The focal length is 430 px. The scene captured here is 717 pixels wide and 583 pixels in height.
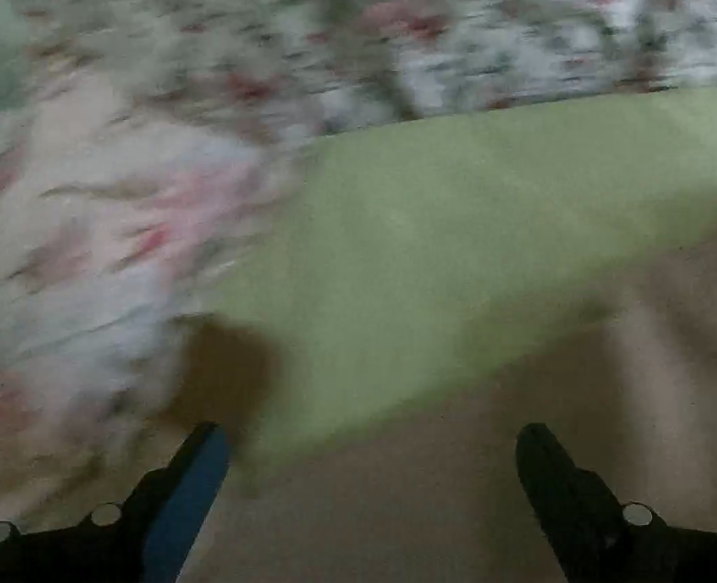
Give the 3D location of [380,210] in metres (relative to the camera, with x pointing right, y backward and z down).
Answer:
(0.012, -0.236, -0.046)

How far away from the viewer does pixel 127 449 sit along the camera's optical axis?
20.8 centimetres

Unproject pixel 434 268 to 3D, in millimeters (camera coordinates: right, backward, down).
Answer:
(37, -207, -12)

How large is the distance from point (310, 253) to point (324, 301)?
34 mm

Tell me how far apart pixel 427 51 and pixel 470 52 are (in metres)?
0.030

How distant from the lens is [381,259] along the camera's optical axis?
0.217 meters

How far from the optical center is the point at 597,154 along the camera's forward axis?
0.215m

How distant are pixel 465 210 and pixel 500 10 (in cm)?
14.7

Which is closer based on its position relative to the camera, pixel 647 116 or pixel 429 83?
pixel 647 116

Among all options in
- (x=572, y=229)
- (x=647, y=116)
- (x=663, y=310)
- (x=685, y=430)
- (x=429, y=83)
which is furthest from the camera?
(x=429, y=83)

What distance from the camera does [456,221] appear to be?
21.8 centimetres

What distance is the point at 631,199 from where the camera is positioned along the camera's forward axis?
193 millimetres

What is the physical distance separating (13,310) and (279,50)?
24.3 centimetres

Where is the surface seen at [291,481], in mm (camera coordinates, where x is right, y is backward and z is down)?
(-30, -170, 82)

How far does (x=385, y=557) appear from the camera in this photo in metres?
0.139

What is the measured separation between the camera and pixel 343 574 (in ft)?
0.459

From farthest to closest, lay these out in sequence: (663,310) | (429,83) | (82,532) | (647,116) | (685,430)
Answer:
(429,83) > (647,116) > (663,310) > (685,430) > (82,532)

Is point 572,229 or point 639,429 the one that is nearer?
point 639,429

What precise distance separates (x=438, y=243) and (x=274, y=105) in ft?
0.598

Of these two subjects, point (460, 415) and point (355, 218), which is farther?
point (355, 218)

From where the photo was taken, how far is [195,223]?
0.257 metres

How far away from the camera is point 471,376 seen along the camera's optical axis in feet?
0.568

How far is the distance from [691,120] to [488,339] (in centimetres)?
22.0
